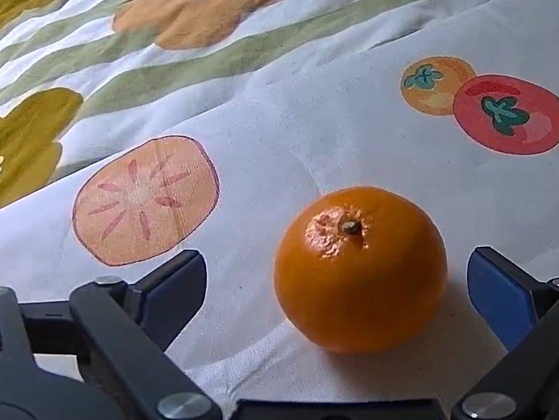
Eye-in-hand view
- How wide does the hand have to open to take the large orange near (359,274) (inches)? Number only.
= 2.3
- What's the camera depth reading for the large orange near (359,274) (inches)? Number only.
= 6.1
